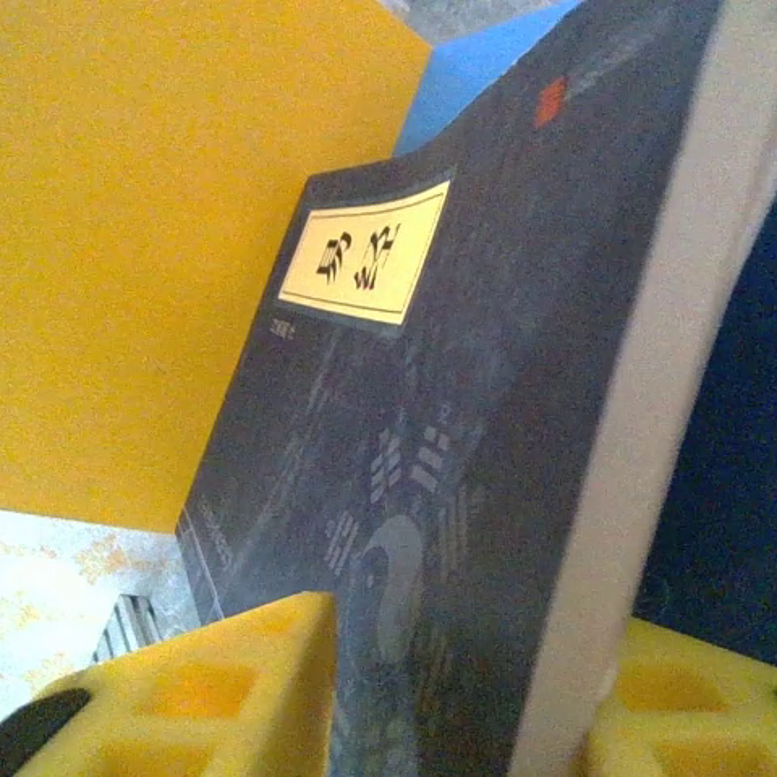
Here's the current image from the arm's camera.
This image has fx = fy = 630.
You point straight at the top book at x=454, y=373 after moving 0 centimeters right and 3 centimeters up.
